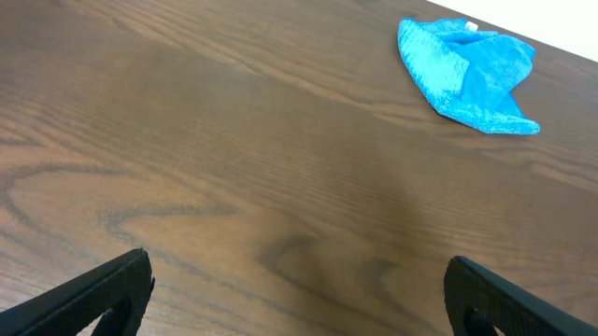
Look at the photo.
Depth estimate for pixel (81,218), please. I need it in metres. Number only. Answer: 0.253
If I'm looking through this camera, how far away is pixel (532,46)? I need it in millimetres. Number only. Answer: 565
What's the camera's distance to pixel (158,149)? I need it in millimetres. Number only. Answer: 299
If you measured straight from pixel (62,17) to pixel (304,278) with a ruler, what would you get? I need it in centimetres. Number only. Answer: 41.4
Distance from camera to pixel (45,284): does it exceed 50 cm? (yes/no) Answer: no
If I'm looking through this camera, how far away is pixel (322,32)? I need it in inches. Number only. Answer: 17.9
